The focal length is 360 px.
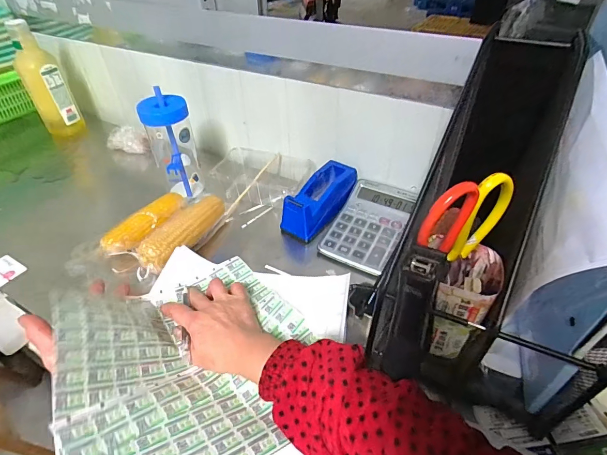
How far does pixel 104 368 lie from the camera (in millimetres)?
359

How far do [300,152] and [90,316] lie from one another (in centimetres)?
44.2

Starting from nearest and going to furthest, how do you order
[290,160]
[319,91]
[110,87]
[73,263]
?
[73,263] < [319,91] < [290,160] < [110,87]

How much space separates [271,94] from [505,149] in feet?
1.286

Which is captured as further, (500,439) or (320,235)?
(320,235)

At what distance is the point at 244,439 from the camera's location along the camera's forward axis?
13.67 inches

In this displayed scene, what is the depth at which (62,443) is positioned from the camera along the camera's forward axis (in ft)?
0.952

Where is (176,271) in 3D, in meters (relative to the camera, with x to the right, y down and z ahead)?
(-0.183, 0.064, 0.513)

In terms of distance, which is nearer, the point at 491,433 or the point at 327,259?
the point at 491,433

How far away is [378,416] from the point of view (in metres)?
0.287

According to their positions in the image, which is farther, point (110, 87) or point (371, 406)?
point (110, 87)

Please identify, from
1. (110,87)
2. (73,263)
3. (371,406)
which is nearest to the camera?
(371,406)

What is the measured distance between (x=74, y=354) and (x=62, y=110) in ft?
2.308

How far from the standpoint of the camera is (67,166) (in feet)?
2.828

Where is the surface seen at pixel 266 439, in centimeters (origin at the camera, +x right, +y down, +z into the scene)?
(-3.7, 21.1, 35.3)

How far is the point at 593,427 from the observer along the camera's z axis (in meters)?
0.313

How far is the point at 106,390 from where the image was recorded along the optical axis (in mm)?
347

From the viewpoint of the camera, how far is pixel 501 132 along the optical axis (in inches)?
16.75

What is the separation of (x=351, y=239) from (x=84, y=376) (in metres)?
0.379

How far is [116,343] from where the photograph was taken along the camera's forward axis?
1.248 feet

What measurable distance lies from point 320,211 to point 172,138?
0.284 m

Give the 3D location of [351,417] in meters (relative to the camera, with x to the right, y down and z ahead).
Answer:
(0.040, 0.159, 0.297)

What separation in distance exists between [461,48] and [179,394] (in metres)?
0.510
